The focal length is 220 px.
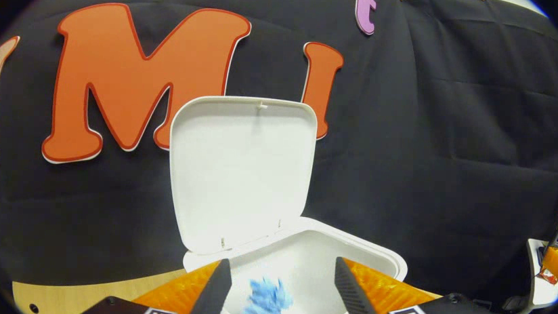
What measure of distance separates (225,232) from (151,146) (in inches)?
8.86

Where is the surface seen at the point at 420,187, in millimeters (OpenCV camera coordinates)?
(496, 113, 634)

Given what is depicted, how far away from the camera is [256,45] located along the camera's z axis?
1.314ft

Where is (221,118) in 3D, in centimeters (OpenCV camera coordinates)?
(-6.0, -4.6, 21.6)

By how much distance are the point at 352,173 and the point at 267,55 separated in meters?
0.518

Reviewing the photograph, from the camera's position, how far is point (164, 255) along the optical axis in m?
0.394

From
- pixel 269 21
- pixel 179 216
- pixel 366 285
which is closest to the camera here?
pixel 366 285

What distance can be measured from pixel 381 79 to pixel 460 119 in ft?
1.055

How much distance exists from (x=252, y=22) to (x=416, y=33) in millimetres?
675

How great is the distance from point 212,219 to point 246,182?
0.065 m

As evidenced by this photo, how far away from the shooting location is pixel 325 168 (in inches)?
25.10

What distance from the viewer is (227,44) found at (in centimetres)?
36.2

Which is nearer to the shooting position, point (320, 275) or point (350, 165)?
point (320, 275)

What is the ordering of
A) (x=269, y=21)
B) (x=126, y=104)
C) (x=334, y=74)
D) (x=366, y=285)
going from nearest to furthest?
(x=366, y=285), (x=126, y=104), (x=269, y=21), (x=334, y=74)

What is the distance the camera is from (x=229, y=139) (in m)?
0.229

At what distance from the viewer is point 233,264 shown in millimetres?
248

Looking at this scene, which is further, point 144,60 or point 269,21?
point 269,21

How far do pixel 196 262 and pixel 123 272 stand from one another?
31.2 cm

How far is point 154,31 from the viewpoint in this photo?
10.60 inches

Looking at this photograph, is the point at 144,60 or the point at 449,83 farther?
the point at 449,83

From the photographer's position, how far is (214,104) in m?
0.207

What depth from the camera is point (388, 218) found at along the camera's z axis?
69.7cm

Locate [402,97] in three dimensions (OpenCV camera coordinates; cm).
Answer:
(42.2, -24.0, 63.4)
